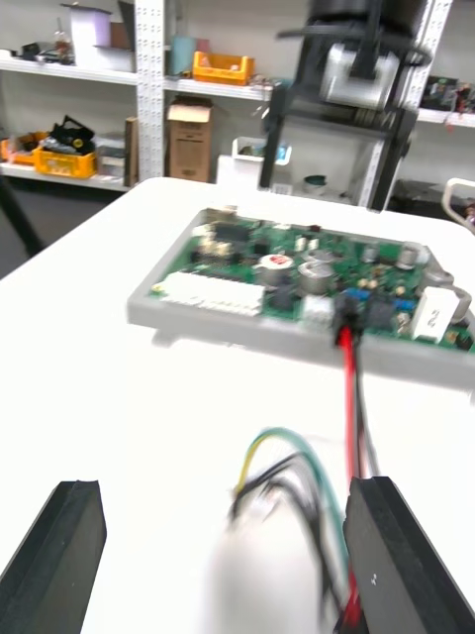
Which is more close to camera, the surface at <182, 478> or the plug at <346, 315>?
The plug at <346, 315>, it seems.

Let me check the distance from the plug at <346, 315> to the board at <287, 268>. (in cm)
I get 4.6 cm.

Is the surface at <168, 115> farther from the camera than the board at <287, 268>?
Yes

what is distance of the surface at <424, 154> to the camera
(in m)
Estimated at 2.446 m.

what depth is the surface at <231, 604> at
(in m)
About 0.224 m from the camera.

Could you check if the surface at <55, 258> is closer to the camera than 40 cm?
No

